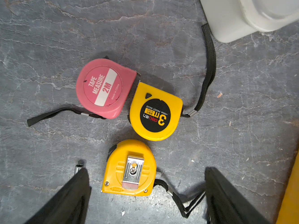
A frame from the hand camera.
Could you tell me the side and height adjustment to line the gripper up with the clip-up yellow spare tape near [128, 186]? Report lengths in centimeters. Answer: left by 1.8, down by 7.2
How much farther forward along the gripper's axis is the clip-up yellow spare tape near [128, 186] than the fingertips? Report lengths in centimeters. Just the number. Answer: 4.2
